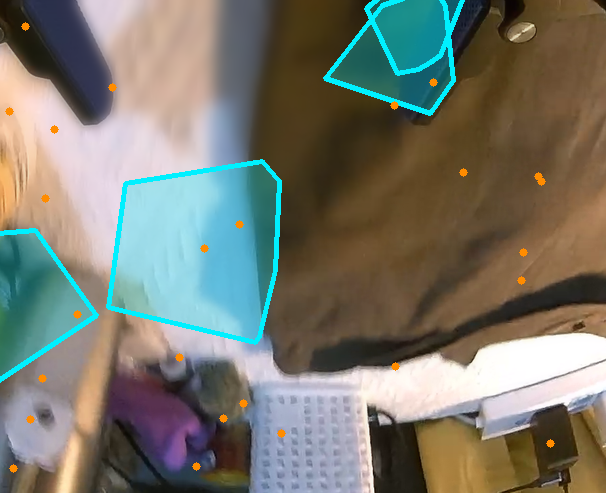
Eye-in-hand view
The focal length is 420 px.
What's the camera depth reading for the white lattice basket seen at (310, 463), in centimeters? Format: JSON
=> {"answer_cm": 29}
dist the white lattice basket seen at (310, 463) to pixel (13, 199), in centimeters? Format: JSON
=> {"answer_cm": 27}
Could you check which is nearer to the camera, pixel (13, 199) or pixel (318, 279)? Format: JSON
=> {"answer": "pixel (13, 199)"}
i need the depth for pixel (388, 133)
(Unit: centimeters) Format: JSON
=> {"answer_cm": 16}
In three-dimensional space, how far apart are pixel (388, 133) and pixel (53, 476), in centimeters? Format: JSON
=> {"answer_cm": 20}
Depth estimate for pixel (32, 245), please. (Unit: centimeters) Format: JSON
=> {"answer_cm": 21}
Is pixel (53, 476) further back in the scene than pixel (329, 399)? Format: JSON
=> {"answer": false}
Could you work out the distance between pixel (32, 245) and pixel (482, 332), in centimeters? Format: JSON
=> {"answer_cm": 29}
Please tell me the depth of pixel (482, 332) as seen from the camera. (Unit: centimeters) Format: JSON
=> {"answer_cm": 26}
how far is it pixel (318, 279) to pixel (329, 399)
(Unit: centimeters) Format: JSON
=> {"answer_cm": 16}
